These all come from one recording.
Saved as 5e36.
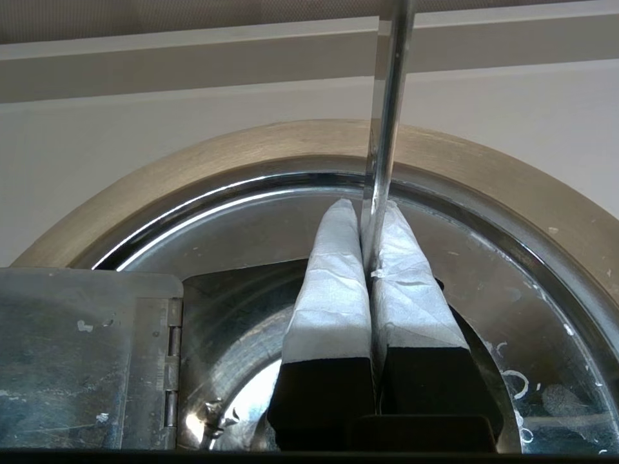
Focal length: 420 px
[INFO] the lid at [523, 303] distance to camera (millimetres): 164
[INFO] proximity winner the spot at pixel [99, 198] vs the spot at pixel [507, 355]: spot at pixel [507, 355]
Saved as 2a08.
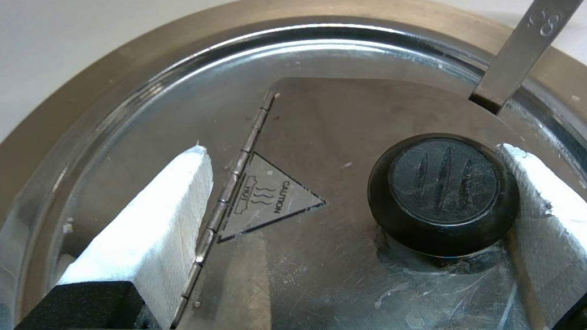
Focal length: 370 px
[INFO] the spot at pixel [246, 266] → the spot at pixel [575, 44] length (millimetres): 214
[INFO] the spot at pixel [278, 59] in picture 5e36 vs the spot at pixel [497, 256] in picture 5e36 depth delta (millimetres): 58
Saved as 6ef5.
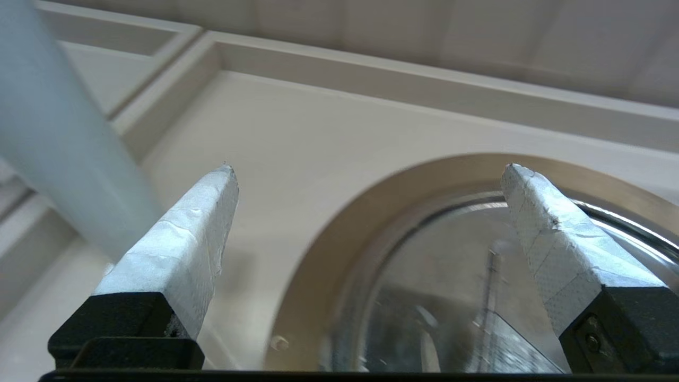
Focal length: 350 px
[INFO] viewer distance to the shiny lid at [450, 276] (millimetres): 190
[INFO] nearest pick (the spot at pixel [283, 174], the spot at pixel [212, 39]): spot at pixel [283, 174]
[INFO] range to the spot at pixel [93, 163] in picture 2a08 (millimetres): 159
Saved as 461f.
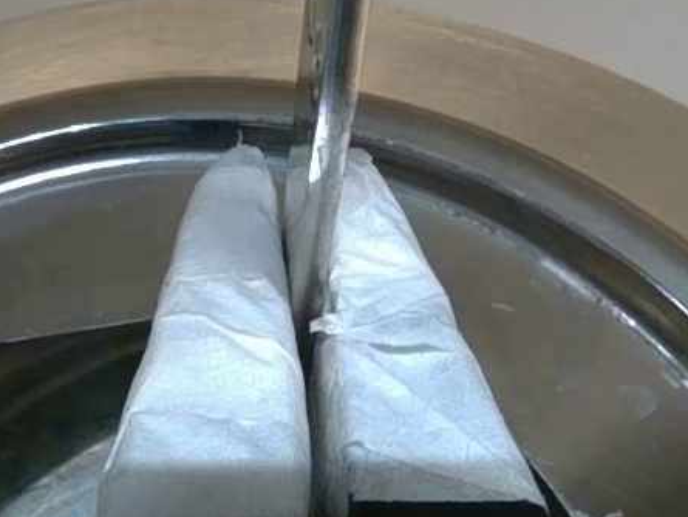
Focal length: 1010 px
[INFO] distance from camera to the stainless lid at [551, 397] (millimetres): 187
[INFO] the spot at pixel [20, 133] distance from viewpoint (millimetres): 205
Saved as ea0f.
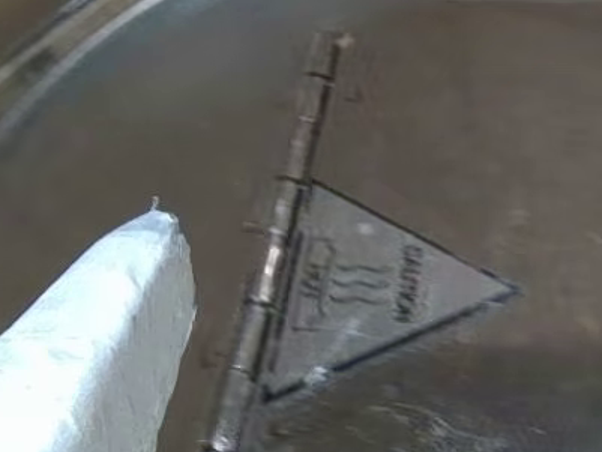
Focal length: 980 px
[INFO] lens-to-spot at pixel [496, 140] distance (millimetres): 169
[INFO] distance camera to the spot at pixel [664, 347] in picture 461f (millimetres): 193
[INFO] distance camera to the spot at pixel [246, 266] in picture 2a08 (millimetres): 127
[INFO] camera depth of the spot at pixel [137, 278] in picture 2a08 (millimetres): 79
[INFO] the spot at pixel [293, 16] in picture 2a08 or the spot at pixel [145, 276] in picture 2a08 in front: spot at pixel [145, 276] in picture 2a08
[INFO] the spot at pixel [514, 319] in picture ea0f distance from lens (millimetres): 146
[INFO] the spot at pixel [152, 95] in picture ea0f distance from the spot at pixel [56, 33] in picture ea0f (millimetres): 24
